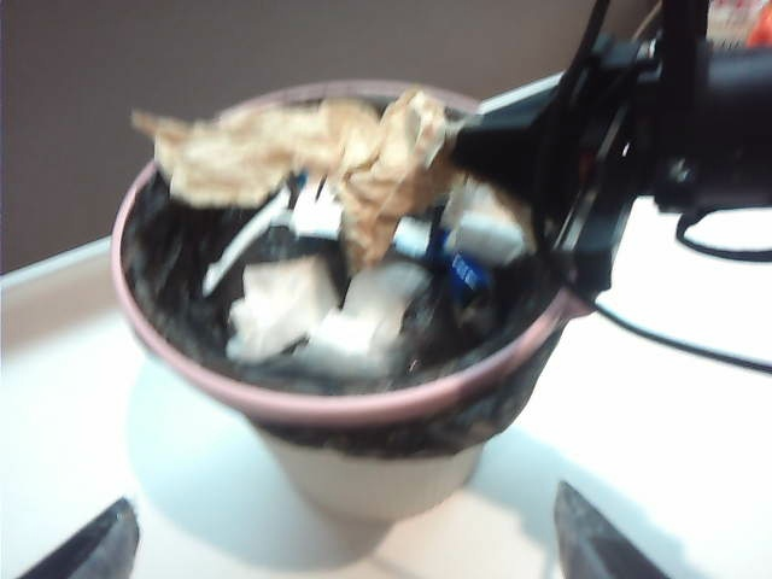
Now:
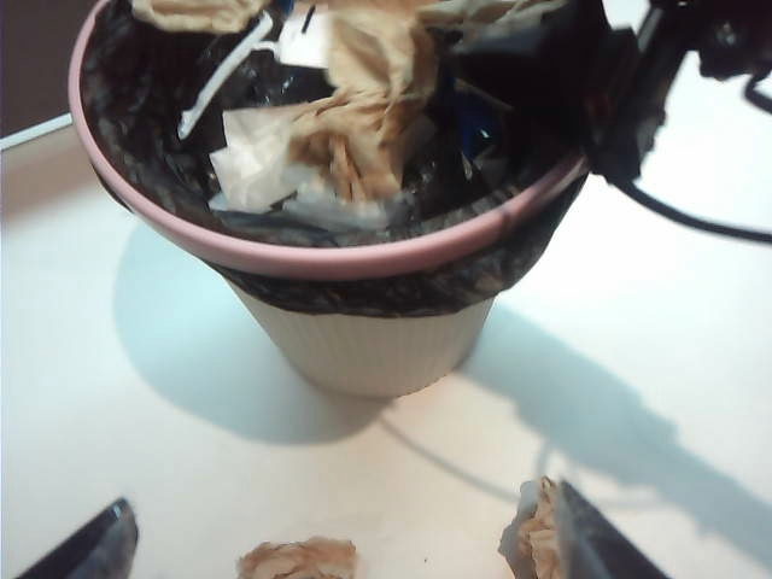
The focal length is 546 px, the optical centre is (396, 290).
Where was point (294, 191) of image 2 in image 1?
[305, 336]
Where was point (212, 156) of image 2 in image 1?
[232, 305]
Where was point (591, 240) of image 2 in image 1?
[584, 358]
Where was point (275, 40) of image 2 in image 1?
[291, 208]
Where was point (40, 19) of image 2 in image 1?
[76, 167]
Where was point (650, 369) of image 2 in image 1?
[651, 489]
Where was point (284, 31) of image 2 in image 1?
[298, 201]
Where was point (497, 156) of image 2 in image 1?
[486, 307]
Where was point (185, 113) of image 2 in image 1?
[210, 269]
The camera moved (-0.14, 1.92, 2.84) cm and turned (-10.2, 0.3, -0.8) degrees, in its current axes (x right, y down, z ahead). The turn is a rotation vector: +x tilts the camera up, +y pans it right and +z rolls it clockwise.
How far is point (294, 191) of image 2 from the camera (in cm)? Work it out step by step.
Match in image 1: (305, 336)
Lens distortion: small
Without the rotation = (305, 336) rotated by (10.2, -0.3, 0.8) degrees = (302, 237)
Parallax in y = 237 - 191 = 46 px
Pixels from centre = 237 - 290 = -53 px
Depth = (focal length * move down - pixels from centre * move ahead) / parallax = (546 * 1.92 - (-53) * 2.84) / 46 = (1048.32 - (-150.52)) / 46 = 1198.84 / 46 = 26.1 cm
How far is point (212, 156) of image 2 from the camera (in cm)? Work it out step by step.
Match in image 1: (232, 305)
Lens distortion: small
Without the rotation = (232, 305) rotated by (10.2, -0.3, 0.8) degrees = (227, 205)
Parallax in y = 205 - 156 = 49 px
Pixels from centre = 205 - 290 = -85 px
Depth = (focal length * move down - pixels from centre * move ahead) / parallax = (546 * 1.92 - (-85) * 2.84) / 49 = (1048.32 - (-241.4)) / 49 = 1289.72 / 49 = 26.3 cm
